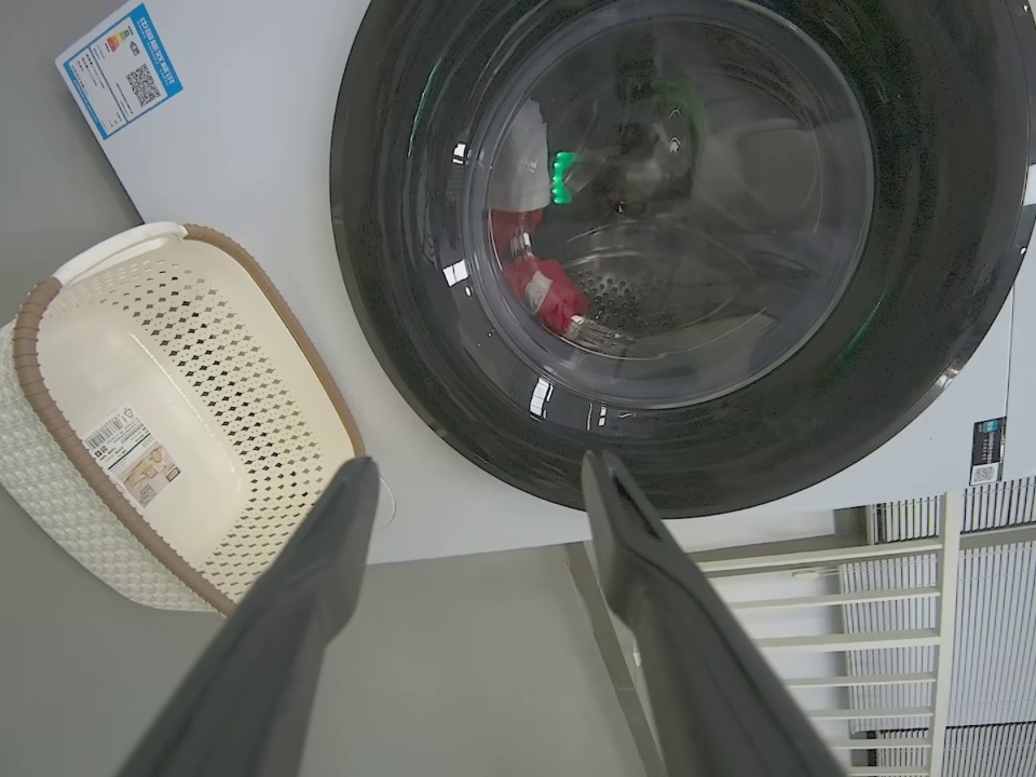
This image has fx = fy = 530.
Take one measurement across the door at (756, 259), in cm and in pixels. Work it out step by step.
Real span ≈ 45.2 cm
Edges: (338, 259), (1022, 259)
Span in the image = 1022 - 338 = 684 px
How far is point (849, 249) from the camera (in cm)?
35.6
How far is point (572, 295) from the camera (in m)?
0.50
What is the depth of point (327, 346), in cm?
49.6
